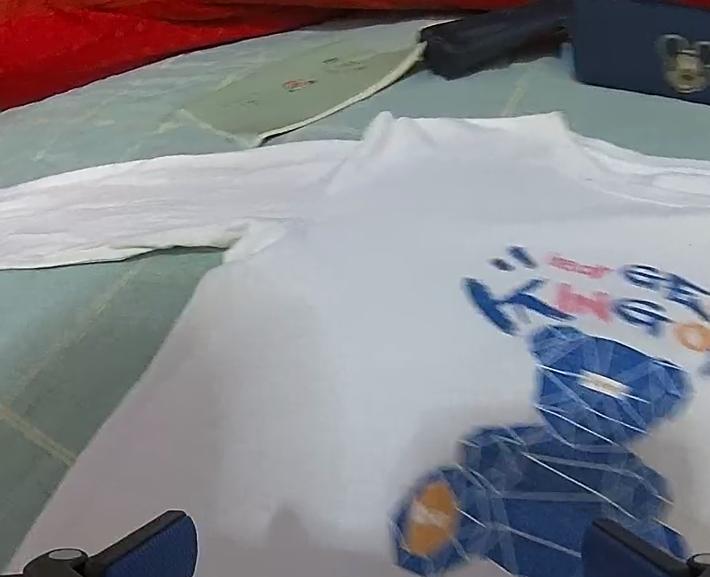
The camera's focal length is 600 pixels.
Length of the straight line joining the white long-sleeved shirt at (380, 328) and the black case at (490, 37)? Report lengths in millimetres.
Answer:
About 324 millimetres
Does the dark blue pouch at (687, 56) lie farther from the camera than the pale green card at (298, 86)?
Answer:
No
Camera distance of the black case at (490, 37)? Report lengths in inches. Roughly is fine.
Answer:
About 18 inches
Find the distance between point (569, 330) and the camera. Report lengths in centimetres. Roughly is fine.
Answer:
About 24 centimetres
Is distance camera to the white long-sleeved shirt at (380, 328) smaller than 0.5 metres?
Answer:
Yes
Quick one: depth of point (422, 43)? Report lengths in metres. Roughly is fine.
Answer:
About 0.51 metres
